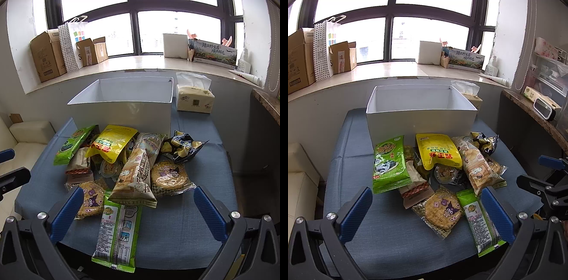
1. I'm trying to tell which is farther from the camera, the blue-grey table at (391, 234) or the green seaweed bag at (389, 165).
green seaweed bag
2. How far is the open white box at (420, 120) from where the picture was taken, in meters? No need to be exact. Digits only.
0.32
3. Nearer to camera: point (370, 69), or the yellow pouch at (437, 150)?
yellow pouch at (437, 150)
4. Which object has the greater depth, point (357, 95) or point (509, 190)?
point (357, 95)
5. How far away from the viewer does point (355, 152) sit, in meters? No need to be exact. Digits only.
0.34
6. Say whether point (422, 98) is located less than 0.2 meters from the camera that shot this.
No
7. distance camera point (507, 156)
[meters] No need to be exact. Digits only.
0.39
